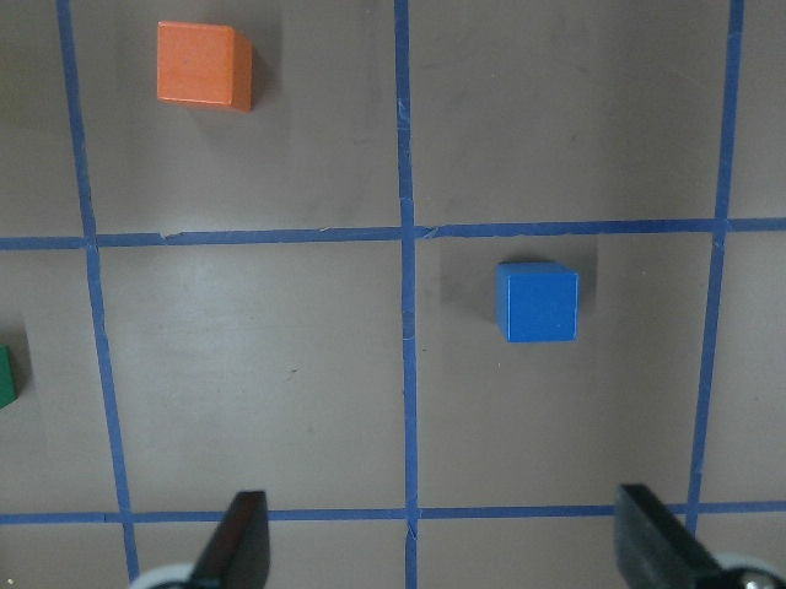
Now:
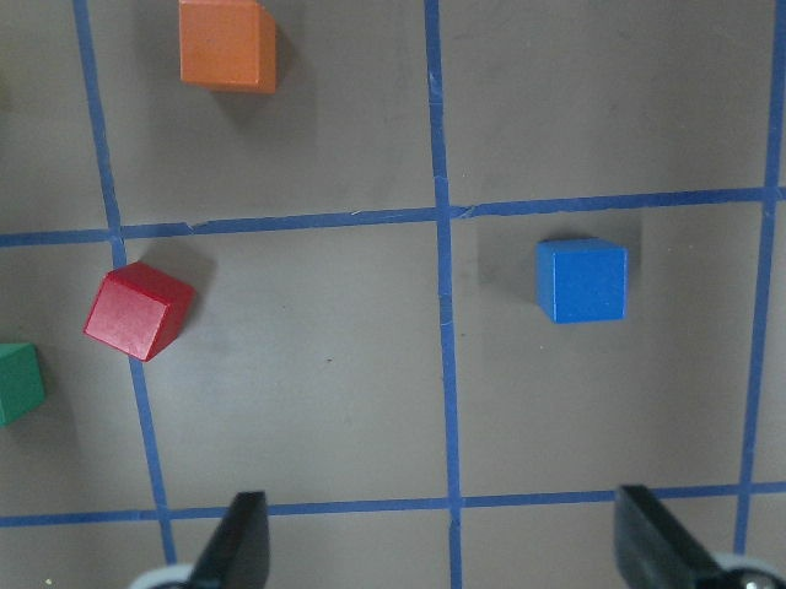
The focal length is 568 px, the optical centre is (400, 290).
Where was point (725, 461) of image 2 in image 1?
[674, 481]
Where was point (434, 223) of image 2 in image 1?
[399, 242]
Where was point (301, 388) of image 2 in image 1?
[266, 397]
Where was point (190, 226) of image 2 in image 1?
[163, 236]
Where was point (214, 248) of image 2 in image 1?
[185, 258]
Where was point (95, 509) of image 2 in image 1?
[59, 510]
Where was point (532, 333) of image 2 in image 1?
[491, 350]
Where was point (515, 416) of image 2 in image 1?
[473, 431]
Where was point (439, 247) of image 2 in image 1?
[403, 265]
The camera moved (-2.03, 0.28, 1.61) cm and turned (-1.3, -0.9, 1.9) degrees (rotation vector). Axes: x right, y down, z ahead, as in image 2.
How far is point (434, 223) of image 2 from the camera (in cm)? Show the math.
Match in image 1: (399, 242)
Lens distortion: small
Corrected for the turn = (399, 242) rotated by (1.3, 0.9, -1.9) degrees = (406, 229)
Shift in x = 406 - 434 = -28 px
Pixels from centre = 406 - 400 = 6 px
Depth = (focal length * move right - pixels from centre * move ahead) / shift = (568 * (-2.03) - 6 * 1.61) / (-28) = (-1153.04 - 9.66) / (-28) = -1162.7 / (-28) = 41.5 cm
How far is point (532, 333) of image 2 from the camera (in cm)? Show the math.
Match in image 1: (491, 350)
Lens distortion: small
Corrected for the turn = (491, 350) rotated by (1.3, 0.9, -1.9) degrees = (502, 334)
Shift in x = 502 - 532 = -30 px
Pixels from centre = 502 - 400 = 102 px
Depth = (focal length * move right - pixels from centre * move ahead) / shift = (568 * (-2.03) - 102 * 1.61) / (-30) = (-1153.04 - 164.22) / (-30) = -1317.26 / (-30) = 43.9 cm
